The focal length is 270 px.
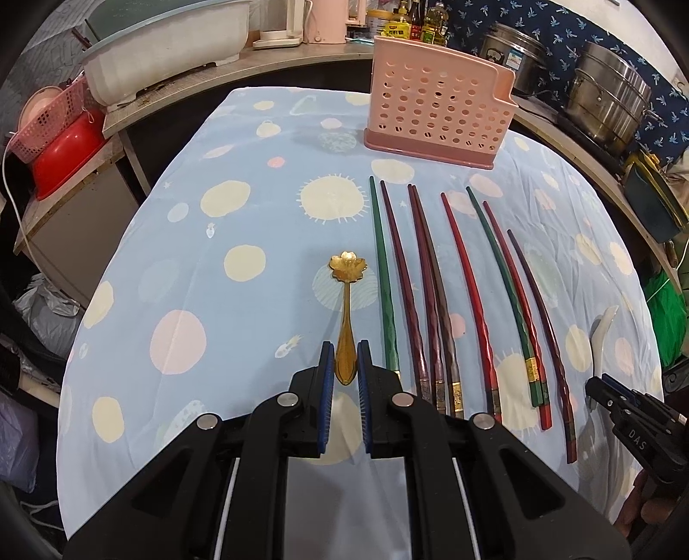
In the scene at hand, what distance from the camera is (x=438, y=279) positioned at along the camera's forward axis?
0.199 metres

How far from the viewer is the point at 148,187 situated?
1.442 feet

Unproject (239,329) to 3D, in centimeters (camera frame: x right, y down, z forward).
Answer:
(-7.1, 3.4, 16.8)

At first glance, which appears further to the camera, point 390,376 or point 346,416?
point 346,416

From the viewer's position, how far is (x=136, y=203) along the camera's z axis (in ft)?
1.463

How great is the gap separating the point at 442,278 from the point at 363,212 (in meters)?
0.093

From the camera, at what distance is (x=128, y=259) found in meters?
0.187

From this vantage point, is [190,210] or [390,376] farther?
[190,210]

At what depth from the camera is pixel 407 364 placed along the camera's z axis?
16.5 cm

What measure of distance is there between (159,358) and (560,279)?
14.44 inches

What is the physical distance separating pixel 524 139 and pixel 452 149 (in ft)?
0.773

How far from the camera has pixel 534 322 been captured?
0.611ft

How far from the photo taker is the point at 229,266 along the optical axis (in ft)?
0.636

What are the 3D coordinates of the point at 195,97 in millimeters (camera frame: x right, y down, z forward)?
(-292, -357, 365)

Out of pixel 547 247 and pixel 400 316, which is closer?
pixel 400 316

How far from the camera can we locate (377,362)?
165 mm

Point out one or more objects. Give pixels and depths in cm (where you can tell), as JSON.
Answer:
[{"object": "white tub", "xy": [168, 51]}, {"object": "gold flower-shaped spoon", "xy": [345, 310], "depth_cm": 17.8}, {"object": "pink perforated utensil holder", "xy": [435, 103], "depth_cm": 24.2}, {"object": "blue patterned cloth", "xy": [193, 224], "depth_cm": 21.4}, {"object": "red basin", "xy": [69, 159]}]

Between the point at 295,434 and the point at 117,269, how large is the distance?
0.778 feet
